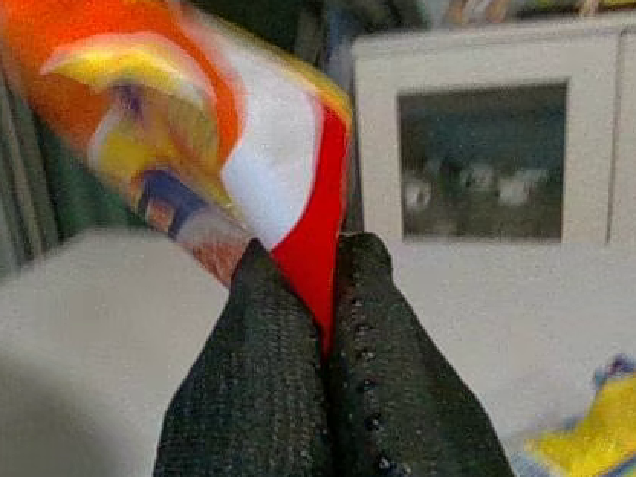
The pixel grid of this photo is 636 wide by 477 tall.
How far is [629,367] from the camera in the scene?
0.308 metres

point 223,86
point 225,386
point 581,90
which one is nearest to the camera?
point 225,386

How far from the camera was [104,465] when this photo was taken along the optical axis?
13.78 inches

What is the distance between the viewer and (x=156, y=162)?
0.120 meters

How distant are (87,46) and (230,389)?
6.6cm

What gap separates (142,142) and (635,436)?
0.782 feet

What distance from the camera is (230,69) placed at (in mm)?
85

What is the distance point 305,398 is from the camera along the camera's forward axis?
62mm

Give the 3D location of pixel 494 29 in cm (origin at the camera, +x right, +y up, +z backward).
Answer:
(24.8, 29.6, -88.7)

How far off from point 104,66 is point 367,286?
0.183ft

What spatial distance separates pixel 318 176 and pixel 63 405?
39.8cm

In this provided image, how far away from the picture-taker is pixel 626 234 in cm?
91.5

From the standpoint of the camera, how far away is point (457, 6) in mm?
1075

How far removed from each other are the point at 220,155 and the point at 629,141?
919 millimetres

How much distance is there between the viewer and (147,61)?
9.2 cm

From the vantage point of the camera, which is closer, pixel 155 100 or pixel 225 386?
pixel 225 386

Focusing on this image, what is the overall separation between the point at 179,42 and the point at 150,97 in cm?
1.2

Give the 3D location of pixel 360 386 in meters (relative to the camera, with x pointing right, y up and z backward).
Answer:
(0.004, -0.015, -0.064)

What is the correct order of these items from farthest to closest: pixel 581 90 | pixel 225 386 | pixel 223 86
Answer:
1. pixel 581 90
2. pixel 223 86
3. pixel 225 386

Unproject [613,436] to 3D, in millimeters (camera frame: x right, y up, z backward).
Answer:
(119, -80, -264)

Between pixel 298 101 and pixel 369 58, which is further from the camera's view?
pixel 369 58

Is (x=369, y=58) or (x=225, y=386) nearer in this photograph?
(x=225, y=386)

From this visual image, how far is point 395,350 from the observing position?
0.068m
